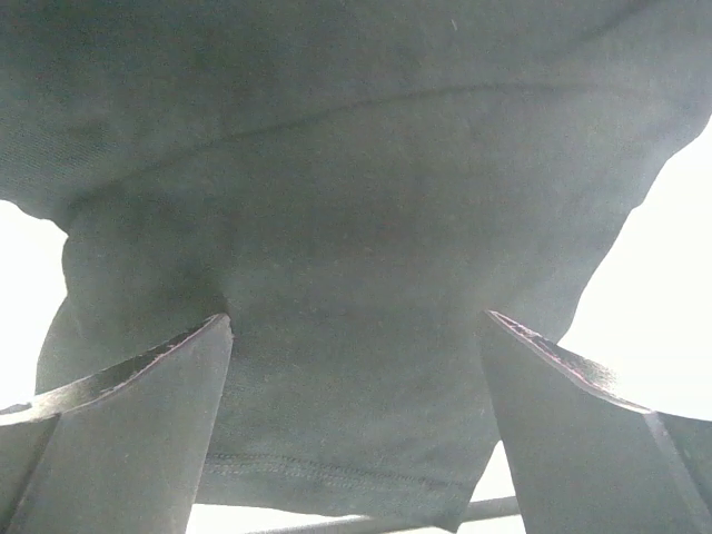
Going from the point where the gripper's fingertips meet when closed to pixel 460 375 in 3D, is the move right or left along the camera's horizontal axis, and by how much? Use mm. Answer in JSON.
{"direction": "right", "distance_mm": 40}

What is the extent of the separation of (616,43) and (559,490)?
0.427 ft

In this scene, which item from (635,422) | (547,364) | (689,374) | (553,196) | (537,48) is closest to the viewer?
(635,422)

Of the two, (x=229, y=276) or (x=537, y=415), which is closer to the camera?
(x=537, y=415)

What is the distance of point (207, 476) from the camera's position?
0.15m

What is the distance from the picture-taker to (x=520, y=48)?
0.13m

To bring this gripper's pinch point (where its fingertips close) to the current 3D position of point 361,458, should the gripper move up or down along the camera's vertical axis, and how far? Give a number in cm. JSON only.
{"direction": "down", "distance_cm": 5.6}

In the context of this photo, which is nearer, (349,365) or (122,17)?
(122,17)

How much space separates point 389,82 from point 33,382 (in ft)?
0.49

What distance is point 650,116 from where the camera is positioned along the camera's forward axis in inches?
5.73

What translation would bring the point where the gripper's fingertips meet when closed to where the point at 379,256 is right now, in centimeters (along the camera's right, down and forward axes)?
(0.9, -2.3, -0.9)

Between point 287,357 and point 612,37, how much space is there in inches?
5.68

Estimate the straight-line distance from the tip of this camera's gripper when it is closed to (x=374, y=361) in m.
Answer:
0.02

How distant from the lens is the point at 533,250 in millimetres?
153

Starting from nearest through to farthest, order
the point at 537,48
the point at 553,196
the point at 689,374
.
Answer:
the point at 537,48, the point at 553,196, the point at 689,374

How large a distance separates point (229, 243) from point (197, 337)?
29 mm

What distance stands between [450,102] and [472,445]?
13.3 cm

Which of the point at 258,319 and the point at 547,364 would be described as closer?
the point at 547,364

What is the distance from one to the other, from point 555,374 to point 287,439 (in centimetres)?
10.4

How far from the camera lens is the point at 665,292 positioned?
0.602 ft

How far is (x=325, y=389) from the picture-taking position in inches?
6.12

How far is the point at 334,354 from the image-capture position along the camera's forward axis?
15.0 centimetres

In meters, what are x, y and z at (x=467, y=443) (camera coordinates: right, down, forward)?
(0.046, 0.070, 0.178)

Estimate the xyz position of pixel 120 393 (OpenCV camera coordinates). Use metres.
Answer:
(-0.045, 0.023, 0.082)

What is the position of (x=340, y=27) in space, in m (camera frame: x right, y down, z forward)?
(-0.004, -0.067, 0.118)

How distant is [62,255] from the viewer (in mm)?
124

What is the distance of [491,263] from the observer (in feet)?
0.49
